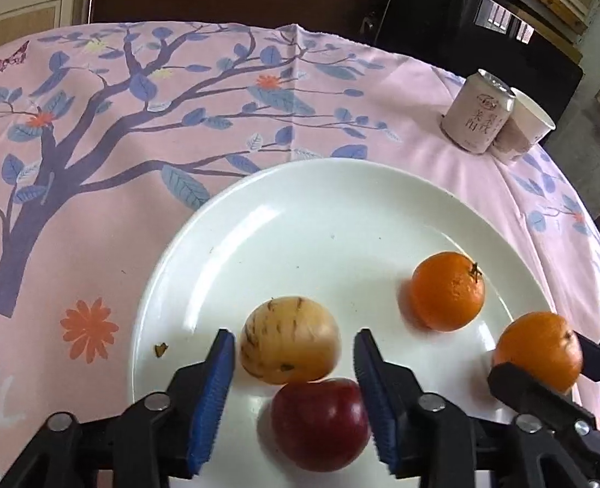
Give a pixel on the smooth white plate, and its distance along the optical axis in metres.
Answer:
(325, 203), 0.203 metres

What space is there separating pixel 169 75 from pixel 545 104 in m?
1.48

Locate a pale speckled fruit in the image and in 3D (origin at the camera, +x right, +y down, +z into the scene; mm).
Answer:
(290, 347), at (-3, 35, 110)

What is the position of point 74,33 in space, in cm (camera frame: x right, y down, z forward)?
(-29.7, -28.5, 30.6)

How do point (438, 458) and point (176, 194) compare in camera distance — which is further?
point (176, 194)

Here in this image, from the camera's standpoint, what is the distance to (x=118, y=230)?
17.6 centimetres

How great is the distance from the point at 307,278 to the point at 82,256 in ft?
0.42

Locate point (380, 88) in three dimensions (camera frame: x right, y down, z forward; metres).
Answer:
(0.100, -0.193, 0.377)

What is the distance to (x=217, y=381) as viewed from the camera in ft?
0.30

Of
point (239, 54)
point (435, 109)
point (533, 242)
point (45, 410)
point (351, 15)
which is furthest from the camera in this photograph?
point (351, 15)

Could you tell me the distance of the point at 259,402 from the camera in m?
0.14

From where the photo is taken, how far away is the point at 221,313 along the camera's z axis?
0.15m

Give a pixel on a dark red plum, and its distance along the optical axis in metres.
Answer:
(320, 424), 0.107 metres

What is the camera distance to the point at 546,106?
1072 mm

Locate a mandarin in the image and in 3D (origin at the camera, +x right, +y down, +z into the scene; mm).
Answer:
[447, 290], at (78, 24, 165)

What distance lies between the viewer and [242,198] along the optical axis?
170 mm

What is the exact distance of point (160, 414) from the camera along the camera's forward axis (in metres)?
0.07

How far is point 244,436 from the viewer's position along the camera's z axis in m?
0.13

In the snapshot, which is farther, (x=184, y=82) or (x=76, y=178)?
(x=184, y=82)

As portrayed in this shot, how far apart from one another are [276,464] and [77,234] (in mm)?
164

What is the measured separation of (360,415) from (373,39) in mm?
1068
